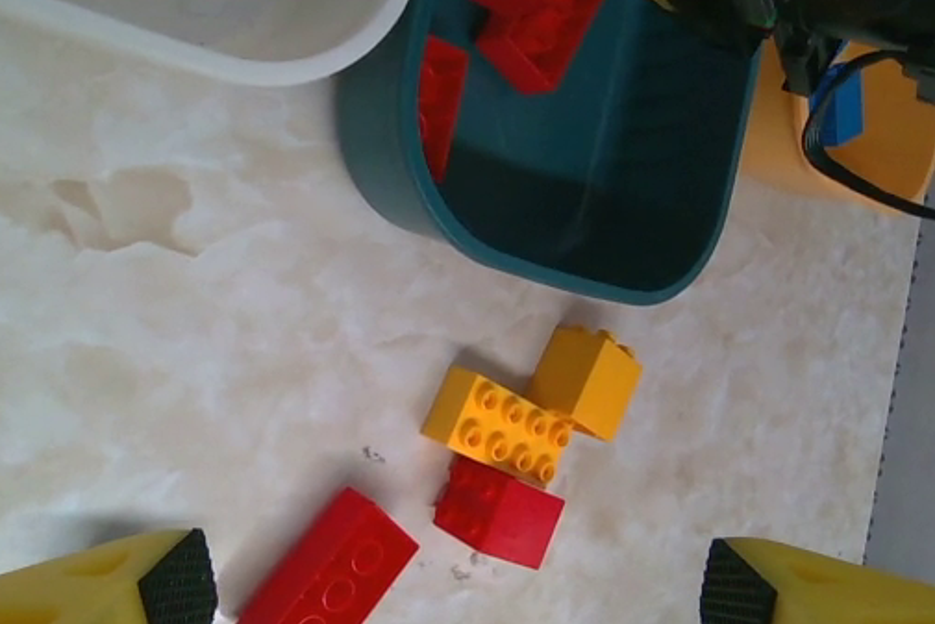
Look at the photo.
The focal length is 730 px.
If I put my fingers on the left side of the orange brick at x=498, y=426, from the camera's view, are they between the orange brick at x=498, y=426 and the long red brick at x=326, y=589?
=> yes
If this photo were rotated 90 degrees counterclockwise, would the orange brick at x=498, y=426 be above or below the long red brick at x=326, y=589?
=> above
